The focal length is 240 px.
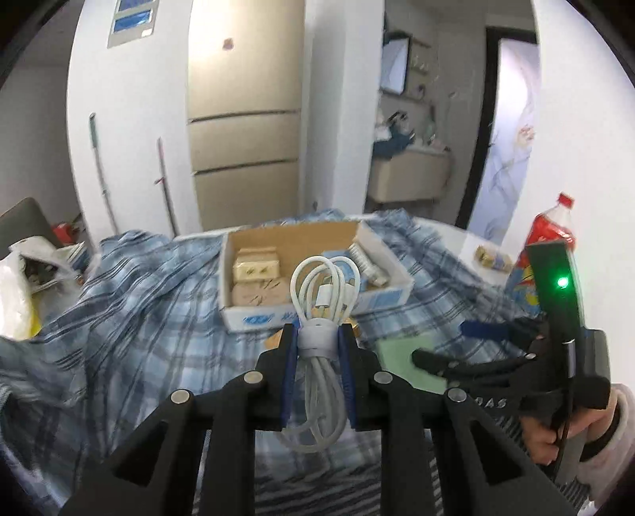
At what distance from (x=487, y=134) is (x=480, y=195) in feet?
1.743

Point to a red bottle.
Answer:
(552, 230)

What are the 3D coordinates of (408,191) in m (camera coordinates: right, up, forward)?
(0.658, 0.554, 1.631)

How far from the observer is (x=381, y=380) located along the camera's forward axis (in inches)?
2.94

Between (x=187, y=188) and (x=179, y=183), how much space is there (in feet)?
0.241

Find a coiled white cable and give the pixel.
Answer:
(324, 293)

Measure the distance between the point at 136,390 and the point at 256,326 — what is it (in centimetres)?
16.6

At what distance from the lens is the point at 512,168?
1308 millimetres

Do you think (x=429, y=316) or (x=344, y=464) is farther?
(x=429, y=316)

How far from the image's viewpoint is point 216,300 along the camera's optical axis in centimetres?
30.1

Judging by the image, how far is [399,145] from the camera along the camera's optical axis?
4.312ft

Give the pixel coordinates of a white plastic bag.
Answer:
[16, 285]

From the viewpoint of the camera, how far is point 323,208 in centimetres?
159.3

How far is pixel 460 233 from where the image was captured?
0.551 m

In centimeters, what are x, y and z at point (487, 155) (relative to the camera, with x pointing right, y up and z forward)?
(137.9, 91.3, 147.1)

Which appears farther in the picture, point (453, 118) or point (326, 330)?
point (453, 118)

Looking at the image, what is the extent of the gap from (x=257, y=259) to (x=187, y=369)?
0.164 meters

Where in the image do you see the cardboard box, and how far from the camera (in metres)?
(266, 320), 0.269 metres

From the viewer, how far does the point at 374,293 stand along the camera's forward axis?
29.0cm

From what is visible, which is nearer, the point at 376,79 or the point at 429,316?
the point at 429,316

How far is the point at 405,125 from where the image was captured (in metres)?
1.694
